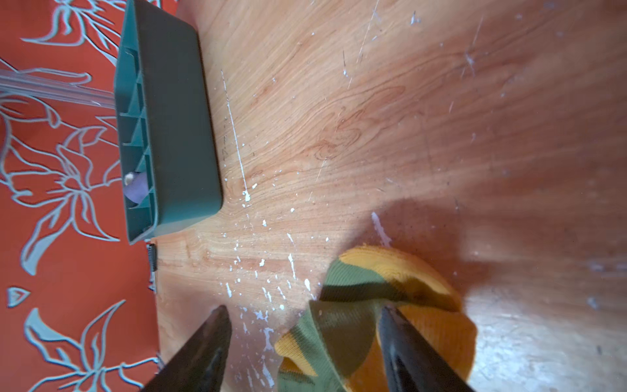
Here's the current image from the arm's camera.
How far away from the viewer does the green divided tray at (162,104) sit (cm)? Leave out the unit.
28
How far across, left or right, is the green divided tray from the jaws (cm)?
left by 18
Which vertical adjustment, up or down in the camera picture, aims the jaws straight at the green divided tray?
up
